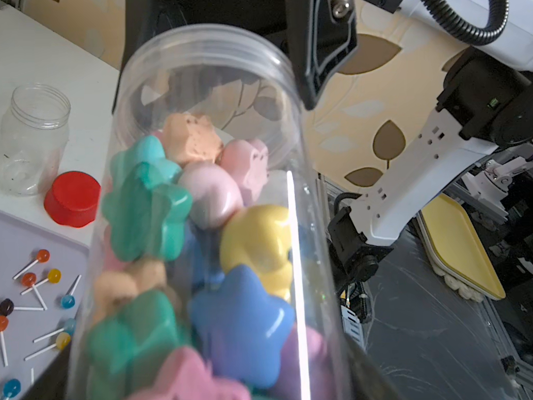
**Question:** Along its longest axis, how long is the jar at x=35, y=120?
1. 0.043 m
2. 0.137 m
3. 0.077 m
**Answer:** 2.

